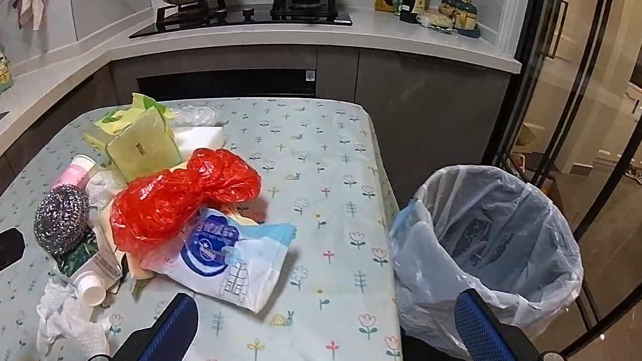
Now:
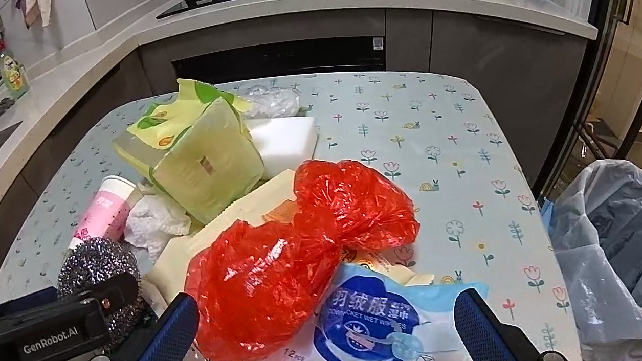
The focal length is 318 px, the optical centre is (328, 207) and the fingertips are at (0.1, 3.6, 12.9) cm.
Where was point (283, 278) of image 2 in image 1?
[161, 196]
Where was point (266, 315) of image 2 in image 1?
[148, 216]
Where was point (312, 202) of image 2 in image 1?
[191, 168]
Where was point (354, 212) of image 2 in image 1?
[214, 175]
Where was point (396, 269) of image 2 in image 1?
[243, 218]
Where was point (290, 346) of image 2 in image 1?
[167, 254]
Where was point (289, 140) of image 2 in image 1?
[202, 142]
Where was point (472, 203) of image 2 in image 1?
[322, 189]
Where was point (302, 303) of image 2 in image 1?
[170, 214]
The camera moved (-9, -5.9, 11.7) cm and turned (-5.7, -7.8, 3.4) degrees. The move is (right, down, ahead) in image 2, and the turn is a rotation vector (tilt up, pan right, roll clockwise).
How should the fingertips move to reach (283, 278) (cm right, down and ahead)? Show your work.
Match in image 1: (161, 196)
Lens distortion: significant, but it mostly cancels in the depth
Corrected for the turn = (161, 196) rotated by (5.7, 7.8, -3.4) degrees = (211, 174)
Shift in y = 174 − 278 = -104 px
Pixels from centre = 174 − 207 = -33 px
Depth = (focal length × move down − pixels from centre × move ahead) / shift = (318 × (-5.9) − (-33) × 11.7) / (-104) = (-1876.2 − (-386.1)) / (-104) = -1490.1 / (-104) = 14.3 cm
Right of the camera = (x − centre x) × depth / focal length = (283 − 328) × 14.3 / 318 = -2.0 cm
Down from the camera = (y − centre y) × depth / focal length = (278 − 207) × 14.3 / 318 = 3.2 cm
Offset = (right, down, depth) − fingertips = (-2.0, 3.2, 14.3) − (0.1, 3.6, 12.9) = (-2.1, -0.4, 1.4) cm
Between the fingers? maybe
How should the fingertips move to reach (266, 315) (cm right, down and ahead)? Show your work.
Match in image 1: (148, 216)
Lens distortion: significant, but it mostly cancels in the depth
Corrected for the turn = (148, 216) rotated by (5.7, 7.8, -3.4) degrees = (201, 194)
Shift in y = 194 − 315 = -121 px
Pixels from centre = 194 − 207 = -13 px
Depth = (focal length × move down − pixels from centre × move ahead) / shift = (318 × (-5.9) − (-13) × 11.7) / (-121) = (-1876.2 − (-152.1)) / (-121) = -1724.1 / (-121) = 14.2 cm
Right of the camera ≈ -2.9 cm
Down from the camera ≈ 5.1 cm
Offset = (right, down, depth) − fingertips = (-2.9, 5.1, 14.2) − (0.1, 3.6, 12.9) = (-3.0, 1.5, 1.3) cm
Between the fingers? no
